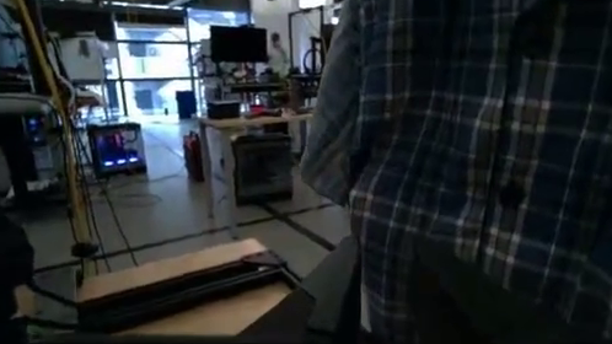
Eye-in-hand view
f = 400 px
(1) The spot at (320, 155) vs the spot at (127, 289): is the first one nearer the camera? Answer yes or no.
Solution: Yes
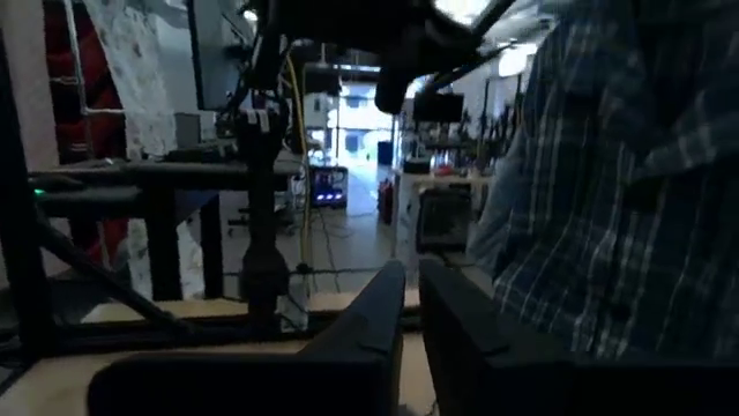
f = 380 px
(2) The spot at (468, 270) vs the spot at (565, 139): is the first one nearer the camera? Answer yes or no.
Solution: No
